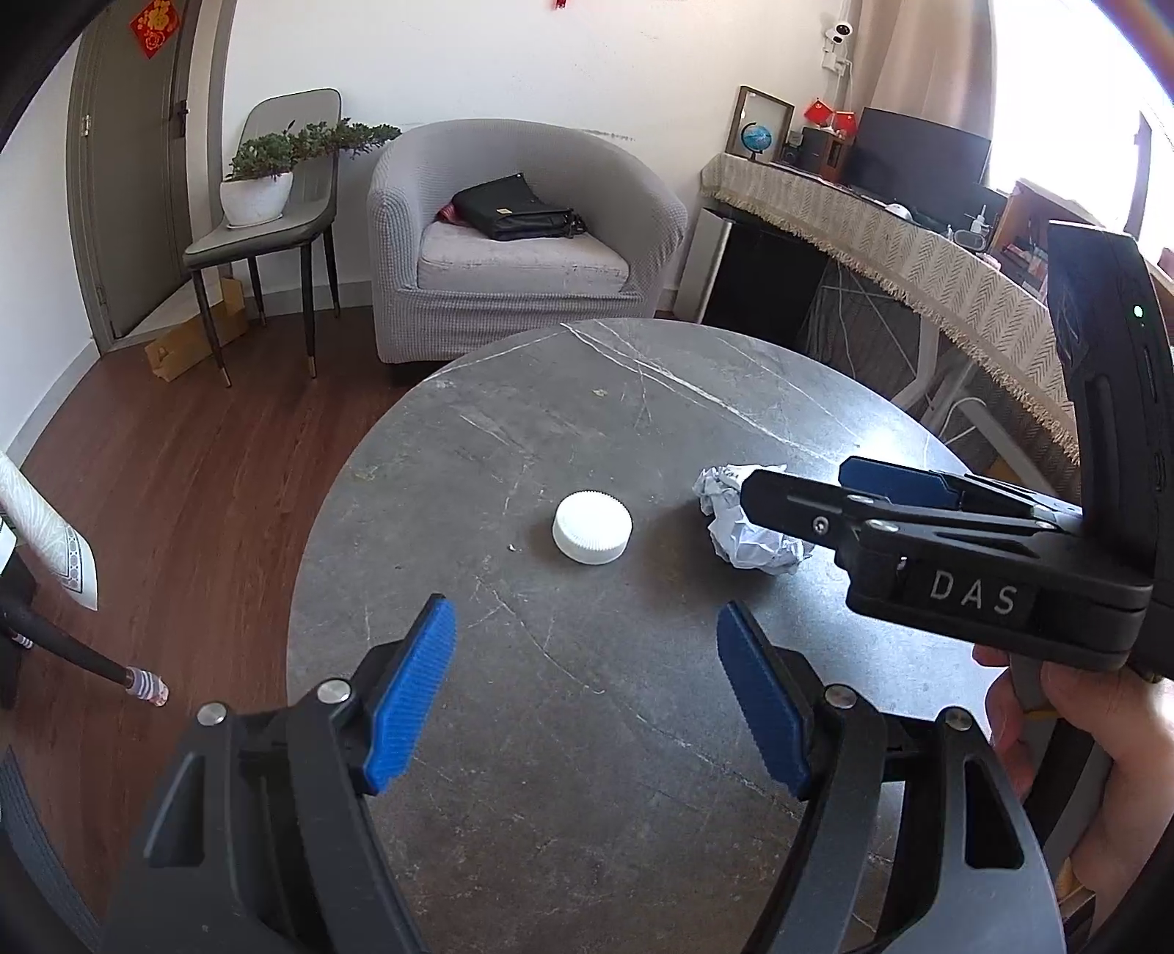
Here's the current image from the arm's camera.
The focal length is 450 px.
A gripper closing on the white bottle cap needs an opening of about 0.031 m.
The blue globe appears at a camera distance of 1.142 m.
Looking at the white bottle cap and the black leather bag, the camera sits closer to the white bottle cap.
